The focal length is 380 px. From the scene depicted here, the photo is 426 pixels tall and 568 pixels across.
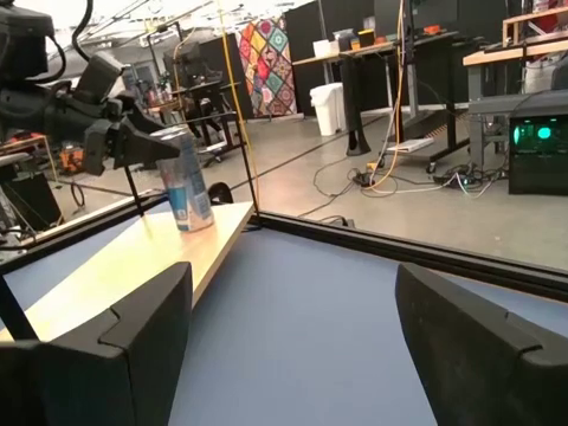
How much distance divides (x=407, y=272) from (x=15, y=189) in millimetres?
3546

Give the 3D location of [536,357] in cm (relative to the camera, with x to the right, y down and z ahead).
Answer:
(3.9, 2.3, 6.1)

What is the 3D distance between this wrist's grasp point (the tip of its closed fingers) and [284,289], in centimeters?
32.1

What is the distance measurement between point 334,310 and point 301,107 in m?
4.64

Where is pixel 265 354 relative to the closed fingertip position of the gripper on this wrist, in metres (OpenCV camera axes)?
(-0.021, 0.104, 0.222)

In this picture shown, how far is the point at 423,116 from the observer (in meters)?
3.73

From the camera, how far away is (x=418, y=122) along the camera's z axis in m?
3.68

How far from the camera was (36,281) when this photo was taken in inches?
23.62

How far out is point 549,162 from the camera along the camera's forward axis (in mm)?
2391

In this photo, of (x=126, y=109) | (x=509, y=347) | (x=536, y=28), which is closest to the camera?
(x=509, y=347)

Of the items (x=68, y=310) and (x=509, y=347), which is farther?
(x=68, y=310)

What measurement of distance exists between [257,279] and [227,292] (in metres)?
0.04

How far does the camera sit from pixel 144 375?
0.07 meters

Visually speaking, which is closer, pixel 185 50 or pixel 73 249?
pixel 73 249

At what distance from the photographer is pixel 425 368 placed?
0.09 meters

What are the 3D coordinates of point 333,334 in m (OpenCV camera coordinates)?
(0.043, 0.108, 0.342)

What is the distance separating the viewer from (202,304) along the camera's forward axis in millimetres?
424

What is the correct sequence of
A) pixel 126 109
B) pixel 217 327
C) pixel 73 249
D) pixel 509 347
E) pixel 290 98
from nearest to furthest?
pixel 509 347 → pixel 217 327 → pixel 126 109 → pixel 73 249 → pixel 290 98

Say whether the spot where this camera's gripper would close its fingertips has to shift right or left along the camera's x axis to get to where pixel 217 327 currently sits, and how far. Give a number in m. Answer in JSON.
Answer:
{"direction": "left", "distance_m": 0.072}

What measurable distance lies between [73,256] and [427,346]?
71.7cm

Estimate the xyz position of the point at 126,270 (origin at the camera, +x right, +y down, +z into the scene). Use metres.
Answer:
(-0.192, 0.069, 0.451)

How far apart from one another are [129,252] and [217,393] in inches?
10.61

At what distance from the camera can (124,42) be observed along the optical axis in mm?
3937

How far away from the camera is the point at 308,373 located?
0.30m

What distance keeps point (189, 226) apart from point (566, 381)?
0.50 m

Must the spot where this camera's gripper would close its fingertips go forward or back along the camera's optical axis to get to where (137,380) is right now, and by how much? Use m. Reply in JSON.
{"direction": "back", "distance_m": 0.043}

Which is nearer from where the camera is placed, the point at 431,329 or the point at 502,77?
the point at 431,329
